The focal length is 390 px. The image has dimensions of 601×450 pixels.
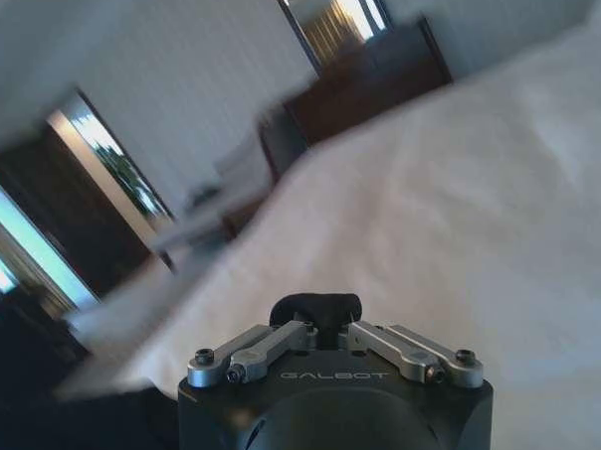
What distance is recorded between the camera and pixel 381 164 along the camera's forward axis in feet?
3.022

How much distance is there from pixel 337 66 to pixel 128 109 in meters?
2.287

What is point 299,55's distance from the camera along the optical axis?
124.04 inches

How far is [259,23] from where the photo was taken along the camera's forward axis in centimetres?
312.0

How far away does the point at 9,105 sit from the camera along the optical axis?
427.1cm

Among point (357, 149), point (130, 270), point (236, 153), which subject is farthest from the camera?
point (130, 270)

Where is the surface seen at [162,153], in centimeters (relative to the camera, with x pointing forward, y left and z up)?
(398.7, 141.4, 73.4)

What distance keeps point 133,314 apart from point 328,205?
9.568ft

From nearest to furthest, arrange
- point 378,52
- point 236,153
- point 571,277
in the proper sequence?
point 571,277
point 378,52
point 236,153

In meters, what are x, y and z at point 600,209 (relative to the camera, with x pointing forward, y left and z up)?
(0.389, -0.304, 0.016)

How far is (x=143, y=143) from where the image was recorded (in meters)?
4.003

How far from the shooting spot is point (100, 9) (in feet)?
11.305

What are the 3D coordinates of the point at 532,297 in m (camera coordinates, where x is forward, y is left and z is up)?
(0.348, -0.210, -0.066)

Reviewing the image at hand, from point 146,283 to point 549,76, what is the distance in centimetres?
388.5

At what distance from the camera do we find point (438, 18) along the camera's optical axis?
2.750 m

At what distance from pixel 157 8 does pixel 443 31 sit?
2343 mm

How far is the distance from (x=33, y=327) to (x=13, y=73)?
100.38 inches

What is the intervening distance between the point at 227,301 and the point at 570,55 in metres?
0.948

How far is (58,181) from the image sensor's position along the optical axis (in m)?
4.298

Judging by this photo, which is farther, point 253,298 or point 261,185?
point 261,185

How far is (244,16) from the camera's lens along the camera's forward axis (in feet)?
10.261

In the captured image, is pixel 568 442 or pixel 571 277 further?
pixel 571 277

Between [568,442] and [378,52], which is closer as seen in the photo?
[568,442]
